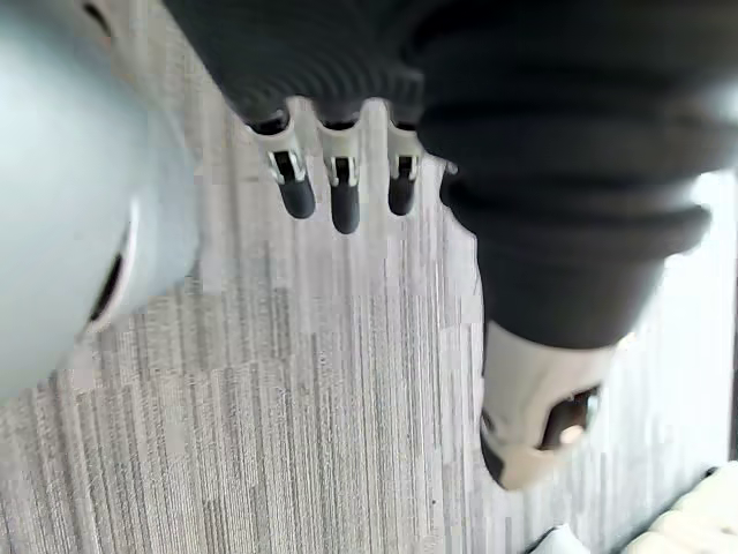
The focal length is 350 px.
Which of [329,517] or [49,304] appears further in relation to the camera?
[329,517]

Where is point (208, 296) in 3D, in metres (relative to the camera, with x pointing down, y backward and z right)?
(0.014, -0.548, -0.265)

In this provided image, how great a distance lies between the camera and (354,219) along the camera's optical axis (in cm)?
19.6

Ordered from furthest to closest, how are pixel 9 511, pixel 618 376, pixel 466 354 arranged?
pixel 618 376
pixel 466 354
pixel 9 511

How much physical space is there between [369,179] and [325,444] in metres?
0.510

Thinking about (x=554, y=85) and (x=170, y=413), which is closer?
(x=554, y=85)

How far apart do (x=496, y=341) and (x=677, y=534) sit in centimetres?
169.0

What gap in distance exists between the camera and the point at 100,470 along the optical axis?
492mm

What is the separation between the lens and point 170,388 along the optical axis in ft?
1.738

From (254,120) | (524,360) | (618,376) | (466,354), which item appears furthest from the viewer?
(618,376)

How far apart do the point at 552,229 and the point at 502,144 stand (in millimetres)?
13

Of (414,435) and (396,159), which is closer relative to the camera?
(396,159)

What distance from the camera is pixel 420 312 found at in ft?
2.493

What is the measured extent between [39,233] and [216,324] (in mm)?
431

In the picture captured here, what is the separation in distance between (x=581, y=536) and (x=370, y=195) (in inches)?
47.96

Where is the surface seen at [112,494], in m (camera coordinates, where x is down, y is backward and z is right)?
(0.293, -0.500, -0.377)

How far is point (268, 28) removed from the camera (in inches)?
2.45

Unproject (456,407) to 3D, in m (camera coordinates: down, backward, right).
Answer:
(0.281, -0.823, 0.178)

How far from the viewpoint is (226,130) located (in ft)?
1.806

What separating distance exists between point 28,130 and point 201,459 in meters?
0.557

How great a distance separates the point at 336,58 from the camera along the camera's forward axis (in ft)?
0.204

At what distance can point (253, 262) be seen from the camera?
1.899 feet

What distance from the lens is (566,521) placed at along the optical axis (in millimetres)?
1055
